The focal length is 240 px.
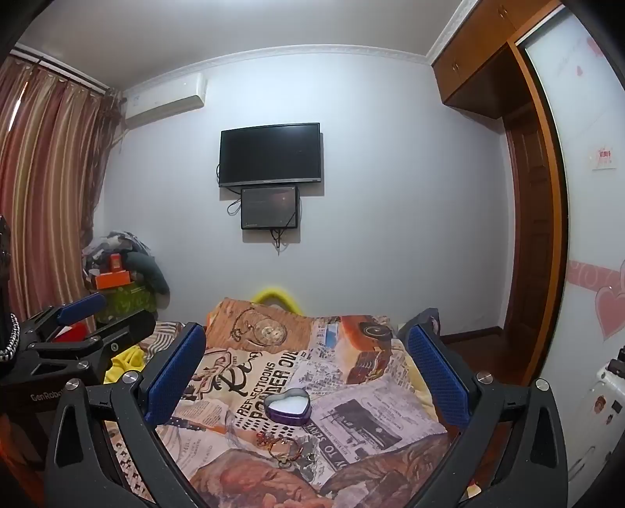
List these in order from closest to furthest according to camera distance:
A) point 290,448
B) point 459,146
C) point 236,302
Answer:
1. point 290,448
2. point 236,302
3. point 459,146

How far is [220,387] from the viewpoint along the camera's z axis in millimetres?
490

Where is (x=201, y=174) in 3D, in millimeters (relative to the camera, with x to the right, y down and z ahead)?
(-798, -650, 1662)

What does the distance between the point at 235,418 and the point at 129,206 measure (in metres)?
2.101

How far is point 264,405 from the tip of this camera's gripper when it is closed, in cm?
41.9

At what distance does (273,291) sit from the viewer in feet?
5.595

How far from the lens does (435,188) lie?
1591 mm

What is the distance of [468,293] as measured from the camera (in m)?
1.676

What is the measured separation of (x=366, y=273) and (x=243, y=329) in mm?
1077

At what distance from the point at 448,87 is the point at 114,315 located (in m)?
3.131

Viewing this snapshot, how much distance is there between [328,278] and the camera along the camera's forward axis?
1.709m

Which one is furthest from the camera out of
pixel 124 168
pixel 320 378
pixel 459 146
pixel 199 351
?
pixel 124 168

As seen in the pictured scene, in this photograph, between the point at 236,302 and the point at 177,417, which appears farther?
the point at 236,302

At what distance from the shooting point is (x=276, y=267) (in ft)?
5.637

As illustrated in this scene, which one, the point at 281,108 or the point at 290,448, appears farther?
the point at 281,108

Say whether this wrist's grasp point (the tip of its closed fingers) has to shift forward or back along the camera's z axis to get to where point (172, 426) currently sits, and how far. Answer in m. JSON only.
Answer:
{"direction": "forward", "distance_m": 0.190}

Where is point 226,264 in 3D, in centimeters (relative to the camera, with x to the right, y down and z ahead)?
(-58.1, 4.7, 173.4)

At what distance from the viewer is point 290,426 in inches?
15.71

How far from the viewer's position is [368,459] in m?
0.282

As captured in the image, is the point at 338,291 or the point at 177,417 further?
the point at 338,291

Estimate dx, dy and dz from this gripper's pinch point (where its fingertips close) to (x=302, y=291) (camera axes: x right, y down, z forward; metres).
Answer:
(-0.020, 0.203, 1.600)

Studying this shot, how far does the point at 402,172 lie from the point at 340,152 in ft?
1.581

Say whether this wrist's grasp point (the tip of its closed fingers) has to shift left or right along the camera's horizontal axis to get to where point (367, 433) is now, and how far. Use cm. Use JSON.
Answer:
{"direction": "right", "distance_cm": 11.5}

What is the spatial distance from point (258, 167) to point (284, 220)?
0.417m

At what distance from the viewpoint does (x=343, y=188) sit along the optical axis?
64.11 inches

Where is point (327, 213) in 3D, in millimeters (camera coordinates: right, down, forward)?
(155, -311, 1654)

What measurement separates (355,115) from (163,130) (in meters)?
1.620
